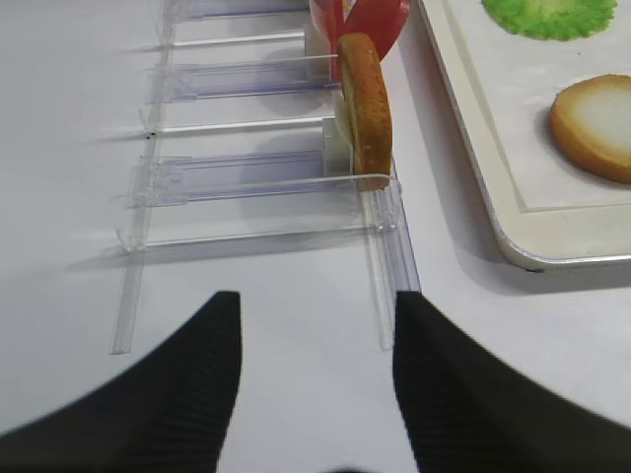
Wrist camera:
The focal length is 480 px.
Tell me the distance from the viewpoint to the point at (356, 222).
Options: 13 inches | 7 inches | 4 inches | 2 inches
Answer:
13 inches
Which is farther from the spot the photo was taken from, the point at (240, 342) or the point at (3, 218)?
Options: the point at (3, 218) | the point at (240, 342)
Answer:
the point at (3, 218)
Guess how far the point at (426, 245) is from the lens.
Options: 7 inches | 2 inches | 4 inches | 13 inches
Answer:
13 inches
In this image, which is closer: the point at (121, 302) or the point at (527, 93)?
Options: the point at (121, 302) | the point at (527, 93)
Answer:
the point at (121, 302)
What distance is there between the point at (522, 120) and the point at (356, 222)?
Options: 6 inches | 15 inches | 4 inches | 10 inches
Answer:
6 inches
